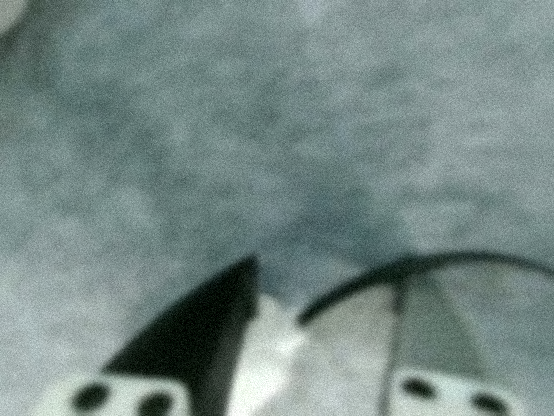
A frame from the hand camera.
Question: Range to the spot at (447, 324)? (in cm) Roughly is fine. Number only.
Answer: 9

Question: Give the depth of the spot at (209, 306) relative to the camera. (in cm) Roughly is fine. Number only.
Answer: 10

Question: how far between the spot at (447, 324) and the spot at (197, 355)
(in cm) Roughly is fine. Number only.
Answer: 6

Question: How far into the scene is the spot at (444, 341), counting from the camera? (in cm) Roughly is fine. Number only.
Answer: 9

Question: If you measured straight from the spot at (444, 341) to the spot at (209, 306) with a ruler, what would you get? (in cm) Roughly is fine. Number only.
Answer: 6

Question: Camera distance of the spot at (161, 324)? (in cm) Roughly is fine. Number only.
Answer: 9

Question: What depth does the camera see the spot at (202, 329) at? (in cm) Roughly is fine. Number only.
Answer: 10

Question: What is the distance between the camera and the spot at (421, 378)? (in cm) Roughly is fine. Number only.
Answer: 8

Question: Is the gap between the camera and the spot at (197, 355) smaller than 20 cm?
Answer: yes

